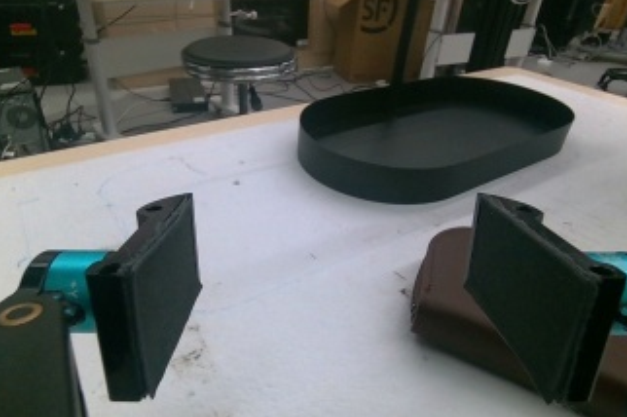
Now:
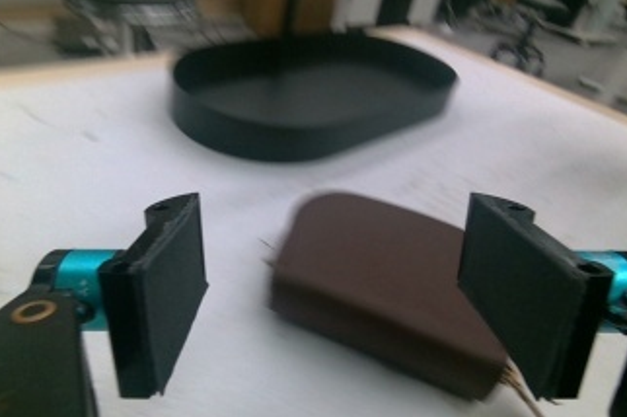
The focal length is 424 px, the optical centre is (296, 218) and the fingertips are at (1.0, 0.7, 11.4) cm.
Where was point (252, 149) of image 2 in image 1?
[376, 191]
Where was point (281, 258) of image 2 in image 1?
[414, 288]
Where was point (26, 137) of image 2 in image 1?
[188, 185]
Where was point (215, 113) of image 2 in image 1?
[340, 158]
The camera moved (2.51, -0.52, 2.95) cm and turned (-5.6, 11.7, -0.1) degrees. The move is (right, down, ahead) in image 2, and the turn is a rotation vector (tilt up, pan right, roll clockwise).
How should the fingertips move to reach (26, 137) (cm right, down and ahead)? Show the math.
Same point in image 1: (188, 185)
Lens distortion: small
Without the rotation = (188, 185) rotated by (5.6, -11.7, 0.1) degrees = (87, 138)
Parallax in x = 87 - 26 = 61 px
Pixels from centre = 87 - 296 = -209 px
Depth = (focal length * move right - pixels from centre * move ahead) / parallax = (424 * 2.51 - (-209) * 2.95) / 61 = (1064.24 - (-616.55)) / 61 = 1680.79 / 61 = 27.6 cm
Right of the camera: about -17.8 cm
Down from the camera: about -5.3 cm
From the fingertips = (right, down, depth) - fingertips = (-17.8, -5.3, 27.6) - (1.0, 0.7, 11.4) = (-18.8, -6.0, 16.2) cm
Between the fingers? no
